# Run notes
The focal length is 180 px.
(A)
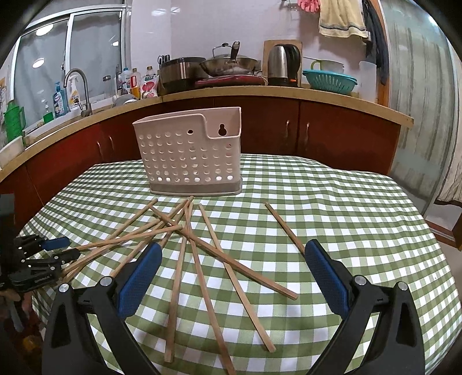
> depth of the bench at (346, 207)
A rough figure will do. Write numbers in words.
twenty-seven centimetres
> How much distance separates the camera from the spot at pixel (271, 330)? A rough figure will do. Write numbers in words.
thirteen centimetres
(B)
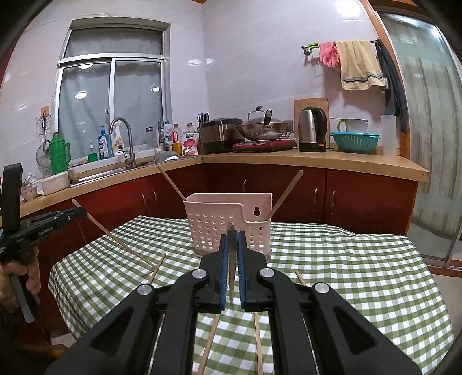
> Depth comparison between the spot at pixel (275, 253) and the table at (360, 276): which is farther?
the spot at pixel (275, 253)
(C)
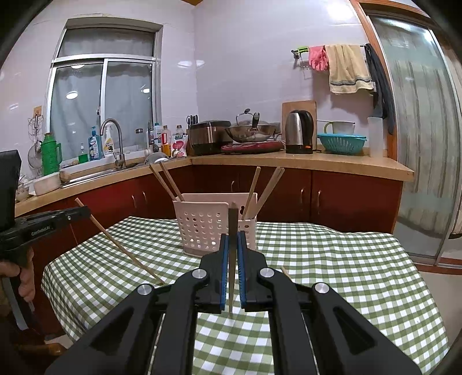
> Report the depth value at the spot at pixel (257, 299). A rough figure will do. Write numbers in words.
six centimetres
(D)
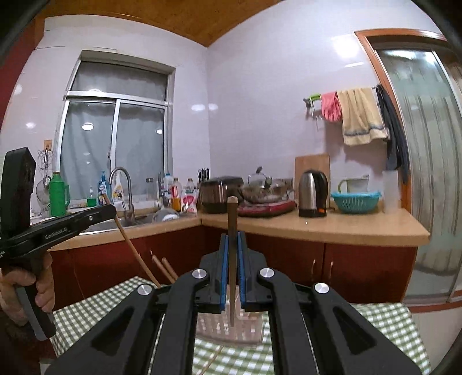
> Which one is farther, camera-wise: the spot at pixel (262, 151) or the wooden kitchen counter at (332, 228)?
the spot at pixel (262, 151)
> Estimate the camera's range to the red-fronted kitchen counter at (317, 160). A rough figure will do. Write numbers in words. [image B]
fifty-nine centimetres
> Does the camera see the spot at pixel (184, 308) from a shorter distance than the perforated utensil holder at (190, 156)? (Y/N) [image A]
Y
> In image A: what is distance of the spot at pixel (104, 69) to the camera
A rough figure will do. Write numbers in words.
ninety centimetres
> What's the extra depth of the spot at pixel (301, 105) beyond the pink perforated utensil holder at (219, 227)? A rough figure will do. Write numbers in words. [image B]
sixty-eight centimetres
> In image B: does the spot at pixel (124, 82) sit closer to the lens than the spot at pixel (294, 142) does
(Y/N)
N
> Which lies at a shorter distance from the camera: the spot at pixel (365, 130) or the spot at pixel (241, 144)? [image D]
the spot at pixel (365, 130)
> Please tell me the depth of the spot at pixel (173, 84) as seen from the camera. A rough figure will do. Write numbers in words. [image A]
eighty-seven centimetres
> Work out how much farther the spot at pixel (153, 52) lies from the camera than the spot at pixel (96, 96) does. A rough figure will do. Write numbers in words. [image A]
fourteen centimetres
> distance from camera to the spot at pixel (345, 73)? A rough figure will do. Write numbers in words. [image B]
seventy-two centimetres
